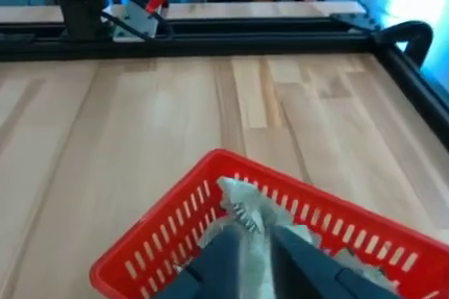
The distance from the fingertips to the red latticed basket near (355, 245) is 126 millimetres.
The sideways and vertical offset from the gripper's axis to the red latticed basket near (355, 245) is 69 millimetres right and 54 millimetres down.
